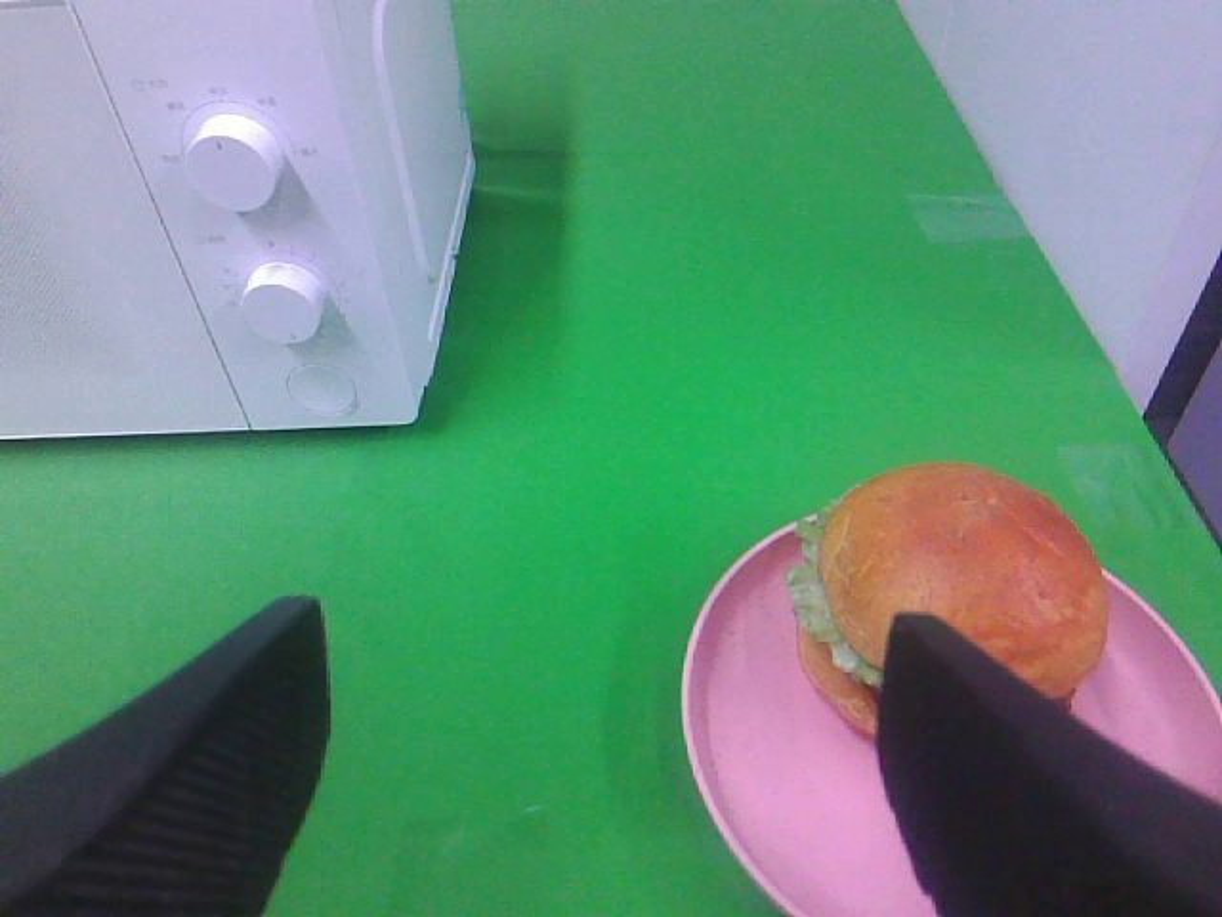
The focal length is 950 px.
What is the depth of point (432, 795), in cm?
38.4
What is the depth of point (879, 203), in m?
0.68
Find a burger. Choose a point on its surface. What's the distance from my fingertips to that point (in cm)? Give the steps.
Where the fingertips would meet: pixel (613, 671), depth ≈ 12.0 cm
Burger: pixel (955, 581), depth ≈ 32.8 cm
Ahead = object depth − fingertip depth = 32.8 − 12.0 = 20.8 cm
Right of the fingertips ≈ 11.7 cm
Down from the fingertips ≈ 2.3 cm
Total distance = √(ahead² + right² + down²) = √(20.8² + 11.7² + 2.3²) = 24.0 cm
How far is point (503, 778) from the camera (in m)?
0.39
